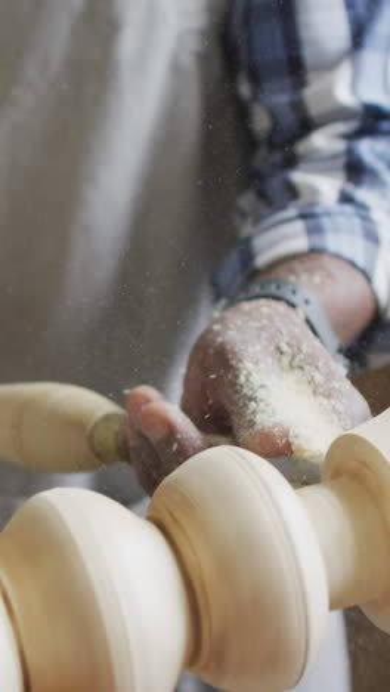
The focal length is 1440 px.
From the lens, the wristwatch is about 77 centimetres away.
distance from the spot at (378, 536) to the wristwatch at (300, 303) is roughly 21 centimetres
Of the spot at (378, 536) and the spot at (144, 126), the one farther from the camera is the spot at (144, 126).
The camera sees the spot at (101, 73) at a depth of 103 centimetres.
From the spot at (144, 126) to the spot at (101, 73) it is 7 centimetres.
